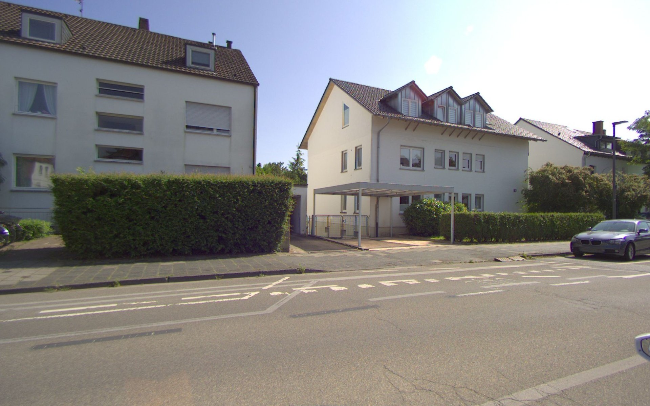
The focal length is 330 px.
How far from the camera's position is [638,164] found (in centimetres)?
3310

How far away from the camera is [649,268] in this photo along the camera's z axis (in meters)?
9.15

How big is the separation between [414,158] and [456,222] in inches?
325

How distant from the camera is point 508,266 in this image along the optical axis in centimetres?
918

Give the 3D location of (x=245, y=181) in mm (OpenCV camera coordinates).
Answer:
(-2570, -724, 10413)

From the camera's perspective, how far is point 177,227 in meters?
9.96

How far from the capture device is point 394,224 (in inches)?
823

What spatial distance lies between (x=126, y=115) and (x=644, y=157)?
40.9 meters

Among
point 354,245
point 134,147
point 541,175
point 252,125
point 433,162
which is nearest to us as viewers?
point 354,245

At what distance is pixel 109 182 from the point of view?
8948 mm

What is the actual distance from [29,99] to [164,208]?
382 inches

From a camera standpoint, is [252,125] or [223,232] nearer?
[223,232]

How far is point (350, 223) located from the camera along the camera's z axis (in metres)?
22.0

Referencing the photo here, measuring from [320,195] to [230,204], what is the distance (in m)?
16.7

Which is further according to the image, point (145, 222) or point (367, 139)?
point (367, 139)

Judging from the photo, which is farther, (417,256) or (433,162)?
(433,162)

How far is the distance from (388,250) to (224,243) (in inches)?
220

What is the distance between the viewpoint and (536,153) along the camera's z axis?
31925 mm

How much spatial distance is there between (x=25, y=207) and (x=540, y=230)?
78.6 feet

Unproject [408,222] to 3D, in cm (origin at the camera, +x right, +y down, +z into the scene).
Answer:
(467, 95, 1924)

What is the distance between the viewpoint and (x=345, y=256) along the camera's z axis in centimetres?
1036

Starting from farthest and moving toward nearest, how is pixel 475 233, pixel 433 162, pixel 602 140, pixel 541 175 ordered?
pixel 602 140, pixel 541 175, pixel 433 162, pixel 475 233

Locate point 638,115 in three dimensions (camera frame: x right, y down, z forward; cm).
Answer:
(2624, -733, 2815)
